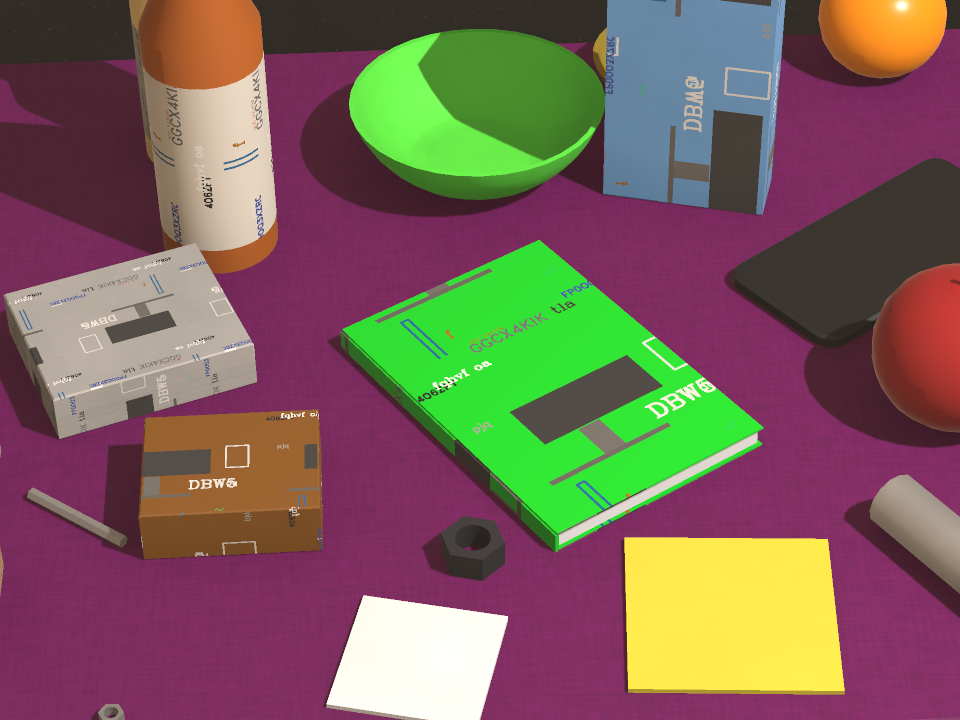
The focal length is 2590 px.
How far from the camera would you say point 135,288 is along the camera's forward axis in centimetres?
129.0

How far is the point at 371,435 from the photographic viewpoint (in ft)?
4.080

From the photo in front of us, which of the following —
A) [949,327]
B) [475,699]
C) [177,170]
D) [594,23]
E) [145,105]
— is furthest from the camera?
[594,23]

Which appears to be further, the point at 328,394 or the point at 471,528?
the point at 328,394

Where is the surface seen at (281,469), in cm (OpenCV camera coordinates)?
(-9.1, 5.0, 118.5)

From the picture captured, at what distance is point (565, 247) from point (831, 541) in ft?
0.813

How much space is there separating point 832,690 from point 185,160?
42.4cm

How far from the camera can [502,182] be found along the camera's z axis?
1.339 m

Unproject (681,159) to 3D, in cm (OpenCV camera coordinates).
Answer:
(10.6, -10.5, 135.9)

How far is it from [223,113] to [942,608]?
423 millimetres

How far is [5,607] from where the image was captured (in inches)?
45.67

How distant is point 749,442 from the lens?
4.039 feet

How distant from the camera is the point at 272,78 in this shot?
1473mm

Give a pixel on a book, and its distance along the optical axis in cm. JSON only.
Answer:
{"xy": [550, 393], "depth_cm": 124.8}

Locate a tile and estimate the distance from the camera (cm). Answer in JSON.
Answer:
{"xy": [731, 616], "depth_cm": 114.7}

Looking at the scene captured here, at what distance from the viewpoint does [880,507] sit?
117.4cm

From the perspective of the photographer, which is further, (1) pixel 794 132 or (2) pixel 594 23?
(2) pixel 594 23

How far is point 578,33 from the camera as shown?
1.692 m

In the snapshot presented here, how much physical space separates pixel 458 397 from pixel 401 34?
498 mm
